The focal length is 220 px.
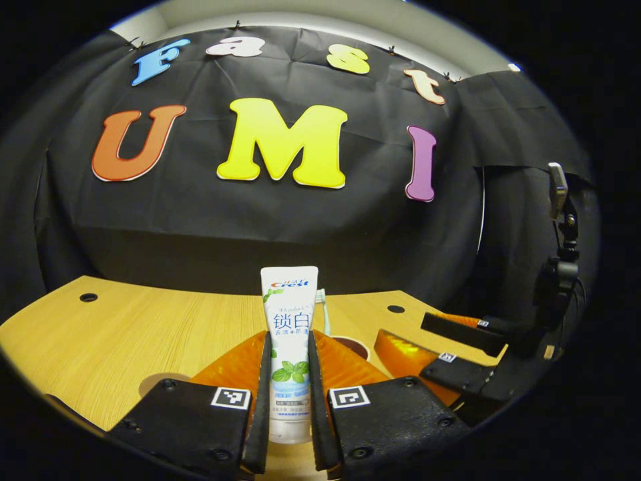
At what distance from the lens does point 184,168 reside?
0.43m

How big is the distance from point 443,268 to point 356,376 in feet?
2.64

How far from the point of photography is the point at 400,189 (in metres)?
0.65

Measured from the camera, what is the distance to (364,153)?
0.59 metres

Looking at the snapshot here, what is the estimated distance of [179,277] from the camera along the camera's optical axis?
45.7 cm

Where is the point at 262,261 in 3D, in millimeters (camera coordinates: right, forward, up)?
(-149, 532, -62)

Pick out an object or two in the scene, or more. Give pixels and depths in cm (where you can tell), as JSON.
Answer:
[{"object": "round brown coaster", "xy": [153, 381]}, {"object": "white toothpaste tube", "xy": [290, 301], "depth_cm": 14.0}]

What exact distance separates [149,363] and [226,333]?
0.546 feet

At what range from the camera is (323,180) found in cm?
55.7

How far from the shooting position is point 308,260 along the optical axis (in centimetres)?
57.6

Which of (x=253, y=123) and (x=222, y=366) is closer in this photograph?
(x=222, y=366)

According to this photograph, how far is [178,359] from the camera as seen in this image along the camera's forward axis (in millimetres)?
221

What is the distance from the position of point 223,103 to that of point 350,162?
0.42m

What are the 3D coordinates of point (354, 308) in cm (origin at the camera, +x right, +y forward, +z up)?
(9.8, 55.0, -20.7)

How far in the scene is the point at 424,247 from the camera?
692mm

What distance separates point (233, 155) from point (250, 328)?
0.47 meters

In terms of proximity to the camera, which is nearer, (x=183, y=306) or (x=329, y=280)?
(x=183, y=306)

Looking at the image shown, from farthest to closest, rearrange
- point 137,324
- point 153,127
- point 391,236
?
1. point 391,236
2. point 153,127
3. point 137,324
